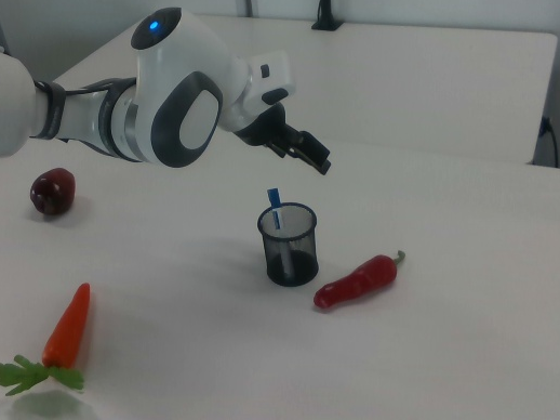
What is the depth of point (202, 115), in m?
0.75
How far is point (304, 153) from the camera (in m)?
0.88
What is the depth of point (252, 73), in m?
0.82
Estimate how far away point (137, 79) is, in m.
0.74
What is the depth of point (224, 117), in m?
0.82
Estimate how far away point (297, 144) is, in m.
0.87
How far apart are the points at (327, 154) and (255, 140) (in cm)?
10.4
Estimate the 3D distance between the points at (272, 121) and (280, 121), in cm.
1.6
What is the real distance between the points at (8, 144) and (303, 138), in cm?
40.6
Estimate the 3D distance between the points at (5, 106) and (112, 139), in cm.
21.0
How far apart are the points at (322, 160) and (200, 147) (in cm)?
21.8
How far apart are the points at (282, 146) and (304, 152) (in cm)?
4.5
